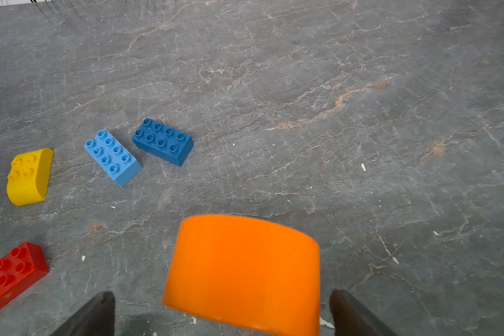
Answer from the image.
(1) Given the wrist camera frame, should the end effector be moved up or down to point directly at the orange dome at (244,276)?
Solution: up
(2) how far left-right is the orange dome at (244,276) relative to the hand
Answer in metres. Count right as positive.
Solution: 0.006
